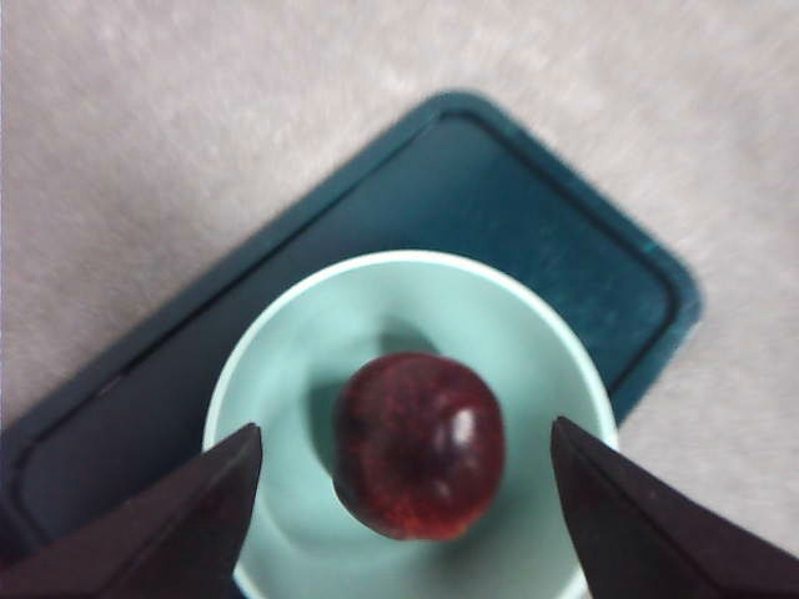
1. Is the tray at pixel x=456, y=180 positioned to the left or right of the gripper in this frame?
The answer is right.
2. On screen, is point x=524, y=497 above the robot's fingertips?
No.
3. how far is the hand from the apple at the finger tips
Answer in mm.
Around 55mm to the apple.
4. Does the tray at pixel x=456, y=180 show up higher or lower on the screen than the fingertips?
The tray at pixel x=456, y=180 is higher in the photo.
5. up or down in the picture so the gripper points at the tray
Needs to go up.
